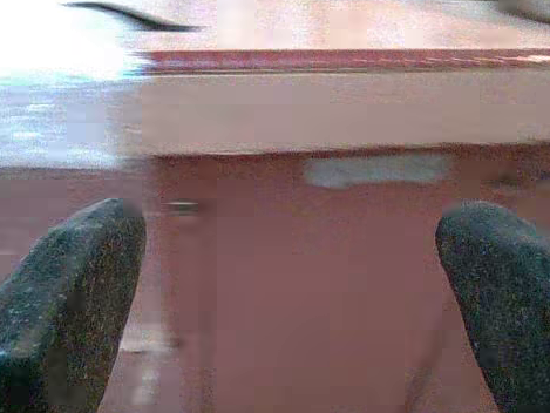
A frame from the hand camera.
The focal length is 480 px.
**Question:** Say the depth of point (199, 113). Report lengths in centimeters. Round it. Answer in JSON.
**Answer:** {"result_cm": 33}

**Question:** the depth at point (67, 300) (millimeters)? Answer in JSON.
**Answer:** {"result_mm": 63}

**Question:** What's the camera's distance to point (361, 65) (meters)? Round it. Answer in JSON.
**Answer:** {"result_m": 0.34}

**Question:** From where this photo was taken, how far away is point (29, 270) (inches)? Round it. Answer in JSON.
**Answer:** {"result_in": 3}

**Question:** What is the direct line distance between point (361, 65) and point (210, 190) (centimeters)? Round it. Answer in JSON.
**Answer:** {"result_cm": 19}

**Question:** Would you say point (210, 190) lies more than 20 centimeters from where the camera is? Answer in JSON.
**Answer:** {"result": true}

